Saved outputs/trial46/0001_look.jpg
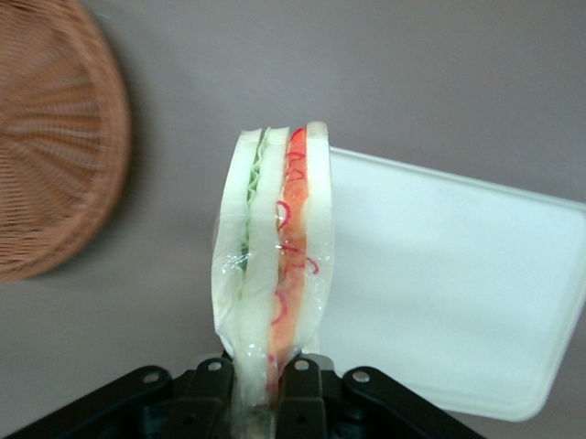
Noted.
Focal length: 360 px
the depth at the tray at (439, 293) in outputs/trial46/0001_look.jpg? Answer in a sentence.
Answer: The camera is separated from the tray at (439, 293) in outputs/trial46/0001_look.jpg by 39.9 cm.
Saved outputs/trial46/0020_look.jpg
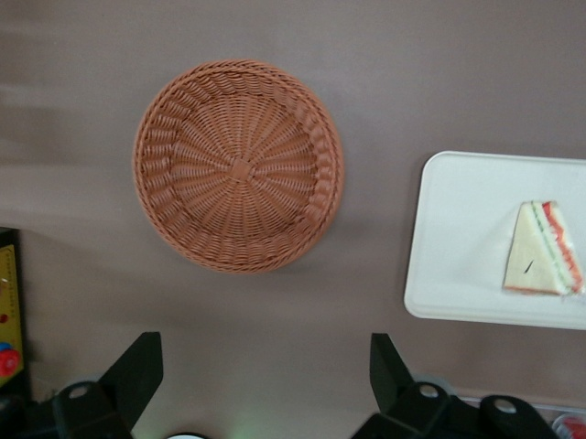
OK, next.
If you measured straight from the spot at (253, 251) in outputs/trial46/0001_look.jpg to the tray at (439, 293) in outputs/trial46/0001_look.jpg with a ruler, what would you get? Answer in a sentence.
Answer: The segment joining the spot at (253, 251) in outputs/trial46/0001_look.jpg and the tray at (439, 293) in outputs/trial46/0001_look.jpg has a length of 31.9 cm.
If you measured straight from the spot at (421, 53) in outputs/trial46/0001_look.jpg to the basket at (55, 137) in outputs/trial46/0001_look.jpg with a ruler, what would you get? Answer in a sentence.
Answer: The spot at (421, 53) in outputs/trial46/0001_look.jpg and the basket at (55, 137) in outputs/trial46/0001_look.jpg sit about 36.9 cm from each other.
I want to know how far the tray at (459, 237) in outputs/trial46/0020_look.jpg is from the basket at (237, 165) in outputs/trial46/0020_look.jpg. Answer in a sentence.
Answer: Measured in 3D, the distance from the tray at (459, 237) in outputs/trial46/0020_look.jpg to the basket at (237, 165) in outputs/trial46/0020_look.jpg is 35.9 cm.
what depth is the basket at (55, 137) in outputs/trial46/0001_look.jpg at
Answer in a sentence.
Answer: From where the picture was taken, the basket at (55, 137) in outputs/trial46/0001_look.jpg is about 34.1 cm away.
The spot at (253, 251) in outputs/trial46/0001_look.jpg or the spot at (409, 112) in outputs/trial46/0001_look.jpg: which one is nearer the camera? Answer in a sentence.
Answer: Comparing the spot at (253, 251) in outputs/trial46/0001_look.jpg and the spot at (409, 112) in outputs/trial46/0001_look.jpg, the smaller distance from the camera belongs to the spot at (253, 251) in outputs/trial46/0001_look.jpg.
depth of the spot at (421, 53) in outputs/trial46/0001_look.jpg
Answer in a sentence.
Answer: The distance between the lens and the spot at (421, 53) in outputs/trial46/0001_look.jpg is 35.4 cm.
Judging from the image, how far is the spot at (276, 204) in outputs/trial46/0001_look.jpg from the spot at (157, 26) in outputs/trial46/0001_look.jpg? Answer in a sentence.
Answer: The distance of the spot at (276, 204) in outputs/trial46/0001_look.jpg from the spot at (157, 26) in outputs/trial46/0001_look.jpg is about 28.7 cm.
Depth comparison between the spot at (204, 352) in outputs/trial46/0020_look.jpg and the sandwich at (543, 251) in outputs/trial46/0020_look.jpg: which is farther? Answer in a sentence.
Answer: Looking at the spot at (204, 352) in outputs/trial46/0020_look.jpg and the sandwich at (543, 251) in outputs/trial46/0020_look.jpg, the one further back is the spot at (204, 352) in outputs/trial46/0020_look.jpg.
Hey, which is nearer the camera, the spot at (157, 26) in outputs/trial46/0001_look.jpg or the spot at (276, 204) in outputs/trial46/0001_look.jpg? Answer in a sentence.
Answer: Comparing the spot at (157, 26) in outputs/trial46/0001_look.jpg with the spot at (276, 204) in outputs/trial46/0001_look.jpg, the nearer to the camera is the spot at (276, 204) in outputs/trial46/0001_look.jpg.
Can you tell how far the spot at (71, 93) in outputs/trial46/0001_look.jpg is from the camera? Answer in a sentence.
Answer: The camera's distance to the spot at (71, 93) in outputs/trial46/0001_look.jpg comes out to 33.3 cm.
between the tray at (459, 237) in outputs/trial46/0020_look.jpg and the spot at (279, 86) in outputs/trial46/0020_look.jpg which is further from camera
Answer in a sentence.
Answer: Looking at the tray at (459, 237) in outputs/trial46/0020_look.jpg and the spot at (279, 86) in outputs/trial46/0020_look.jpg, the one further back is the tray at (459, 237) in outputs/trial46/0020_look.jpg.
